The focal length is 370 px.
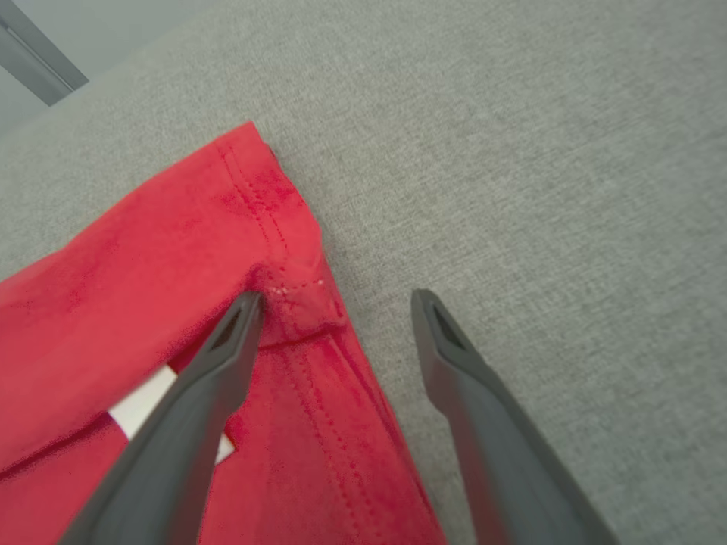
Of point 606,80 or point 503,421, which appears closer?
point 503,421

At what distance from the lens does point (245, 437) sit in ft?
0.348

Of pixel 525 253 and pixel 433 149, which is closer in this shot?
pixel 525 253

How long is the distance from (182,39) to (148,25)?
351 mm

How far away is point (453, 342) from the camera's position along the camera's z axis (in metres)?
0.089

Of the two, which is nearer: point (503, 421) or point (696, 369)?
point (503, 421)

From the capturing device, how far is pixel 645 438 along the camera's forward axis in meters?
0.094

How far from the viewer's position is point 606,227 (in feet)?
0.384

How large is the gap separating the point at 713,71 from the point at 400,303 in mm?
137

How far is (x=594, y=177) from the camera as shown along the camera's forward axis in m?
0.125

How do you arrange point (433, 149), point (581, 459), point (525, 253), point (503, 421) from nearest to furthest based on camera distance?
1. point (503, 421)
2. point (581, 459)
3. point (525, 253)
4. point (433, 149)

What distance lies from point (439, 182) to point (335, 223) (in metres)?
0.039

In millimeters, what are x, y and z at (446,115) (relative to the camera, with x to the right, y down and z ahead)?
(32, -60, 147)

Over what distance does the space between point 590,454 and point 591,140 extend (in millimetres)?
98

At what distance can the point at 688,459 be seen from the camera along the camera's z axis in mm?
91

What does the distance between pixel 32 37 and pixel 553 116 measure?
2.064 feet

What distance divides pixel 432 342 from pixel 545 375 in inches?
1.46

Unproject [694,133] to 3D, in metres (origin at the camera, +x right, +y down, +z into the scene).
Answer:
(0.106, -0.044, 0.126)

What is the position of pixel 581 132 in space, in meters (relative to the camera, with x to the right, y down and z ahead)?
(0.074, -0.048, 0.133)

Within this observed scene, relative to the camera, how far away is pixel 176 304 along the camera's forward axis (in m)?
0.122

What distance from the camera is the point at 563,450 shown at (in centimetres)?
9.6

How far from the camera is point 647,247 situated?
11.3 centimetres

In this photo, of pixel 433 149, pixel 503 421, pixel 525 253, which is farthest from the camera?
pixel 433 149
